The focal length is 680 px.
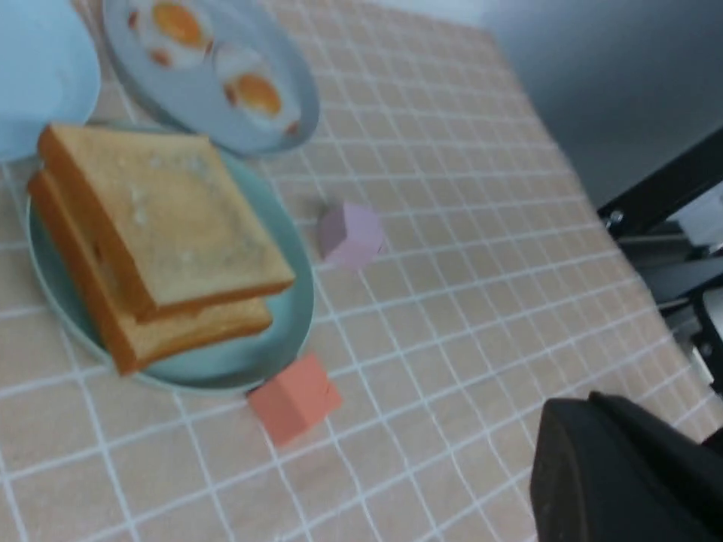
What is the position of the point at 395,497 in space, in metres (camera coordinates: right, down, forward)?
(0.022, 0.147, 0.442)

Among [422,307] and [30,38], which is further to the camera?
[422,307]

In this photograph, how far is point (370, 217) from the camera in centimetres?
52.0

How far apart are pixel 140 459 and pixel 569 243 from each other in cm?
58.9

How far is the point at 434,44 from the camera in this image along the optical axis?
839 millimetres

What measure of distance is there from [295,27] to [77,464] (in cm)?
47.2

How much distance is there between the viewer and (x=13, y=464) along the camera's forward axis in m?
0.306

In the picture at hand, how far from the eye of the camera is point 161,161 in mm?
389

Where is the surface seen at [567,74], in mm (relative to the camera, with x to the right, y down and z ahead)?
(359, -343, 1222)

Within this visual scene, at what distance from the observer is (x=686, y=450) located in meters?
0.100

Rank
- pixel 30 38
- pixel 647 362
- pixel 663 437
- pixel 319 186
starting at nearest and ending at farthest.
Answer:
pixel 663 437
pixel 30 38
pixel 319 186
pixel 647 362

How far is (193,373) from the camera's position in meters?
0.386

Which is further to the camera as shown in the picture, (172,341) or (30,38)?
(30,38)

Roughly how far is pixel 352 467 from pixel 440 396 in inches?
4.56

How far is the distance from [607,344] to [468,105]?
0.315m

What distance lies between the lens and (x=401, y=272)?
0.567 meters

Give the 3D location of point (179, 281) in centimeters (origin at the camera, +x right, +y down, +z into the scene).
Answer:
(-9.3, 0.6, 34.2)

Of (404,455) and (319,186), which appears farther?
(319,186)

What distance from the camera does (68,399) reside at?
1.105ft

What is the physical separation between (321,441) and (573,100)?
1.078m

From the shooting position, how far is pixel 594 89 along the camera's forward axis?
1.324 metres

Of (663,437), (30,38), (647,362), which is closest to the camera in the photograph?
(663,437)

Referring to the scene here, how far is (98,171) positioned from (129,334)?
0.088 m
